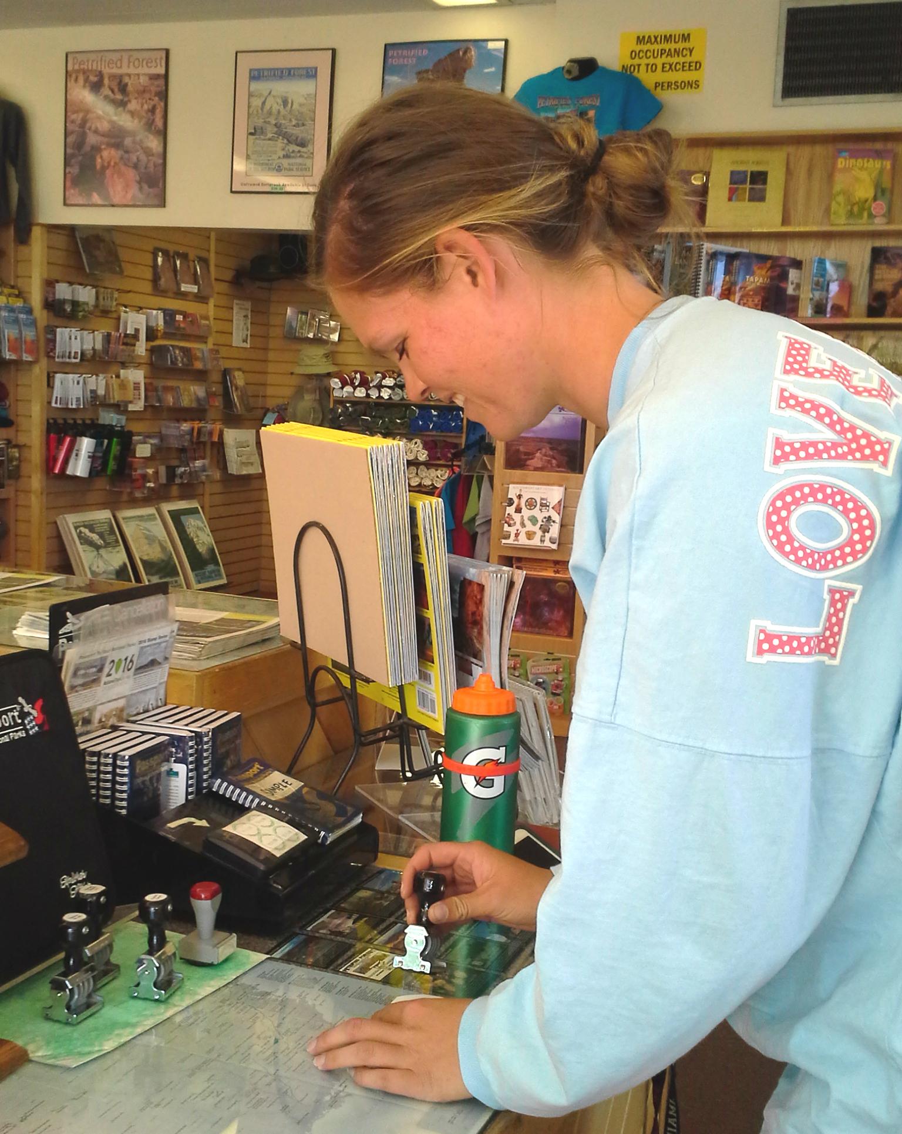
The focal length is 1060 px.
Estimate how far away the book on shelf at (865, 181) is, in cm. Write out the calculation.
Edges: (861, 146), (861, 225)
Real size ≈ 34.8 cm
Apparent size = 225 − 146 = 79 px
Depth = focal length × real size / apparent size = 1060 × 34.8 / 79 = 466.9 cm
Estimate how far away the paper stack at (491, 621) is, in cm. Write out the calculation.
Edges: (473, 558), (470, 684)
Real size ≈ 18.4 cm
Apparent size = √((473 − 470)² + (684 − 558)²) = 126 px
Depth = focal length × real size / apparent size = 1060 × 18.4 / 126 = 154.8 cm
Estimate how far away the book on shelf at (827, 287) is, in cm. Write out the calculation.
Edges: (828, 258), (828, 317)
Real size ≈ 27.3 cm
Apparent size = 317 − 258 = 59 px
Depth = focal length × real size / apparent size = 1060 × 27.3 / 59 = 490.5 cm
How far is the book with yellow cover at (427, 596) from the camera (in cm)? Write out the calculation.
Edges: (440, 501), (384, 706)
Real size ≈ 30.6 cm
Apparent size = √((440 − 384)² + (706 − 501)²) = 213 px
Depth = focal length × real size / apparent size = 1060 × 30.6 / 213 = 152.3 cm
